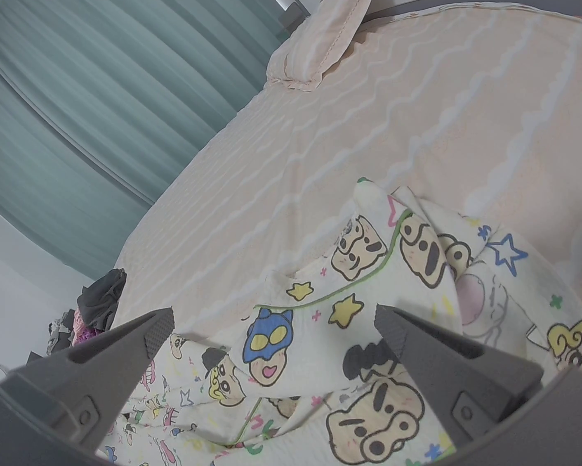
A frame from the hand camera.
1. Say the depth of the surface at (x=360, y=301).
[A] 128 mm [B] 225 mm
[A] 128 mm
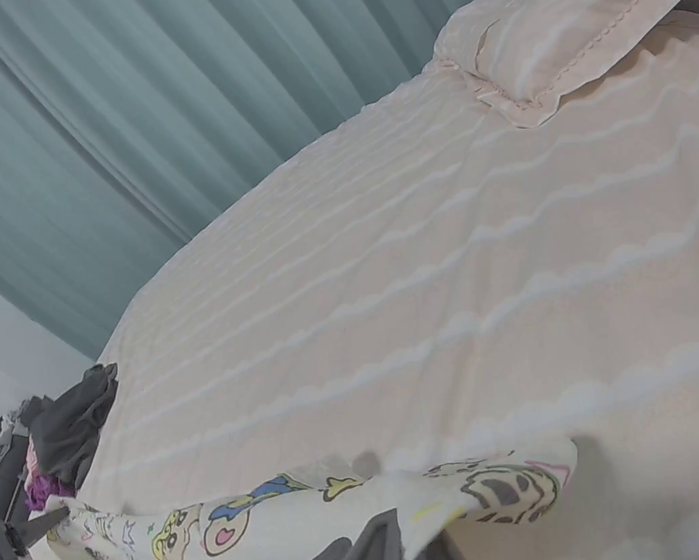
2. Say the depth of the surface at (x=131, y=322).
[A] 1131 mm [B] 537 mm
[A] 1131 mm
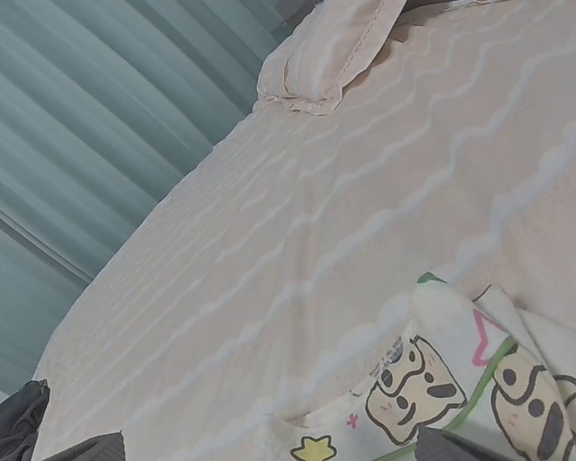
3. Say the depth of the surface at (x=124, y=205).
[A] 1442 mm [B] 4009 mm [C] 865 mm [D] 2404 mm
[A] 1442 mm
